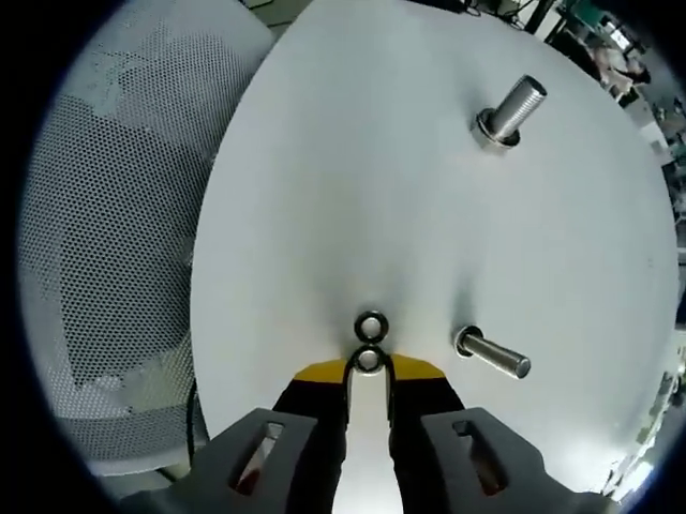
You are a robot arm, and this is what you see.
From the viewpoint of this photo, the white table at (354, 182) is 0.14m away.
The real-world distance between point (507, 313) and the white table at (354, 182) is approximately 0.13m.
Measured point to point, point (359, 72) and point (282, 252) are 0.16m apart.
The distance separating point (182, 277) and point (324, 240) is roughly 0.12m.
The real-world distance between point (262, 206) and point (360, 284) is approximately 0.08m.
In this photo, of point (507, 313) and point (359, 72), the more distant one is point (359, 72).
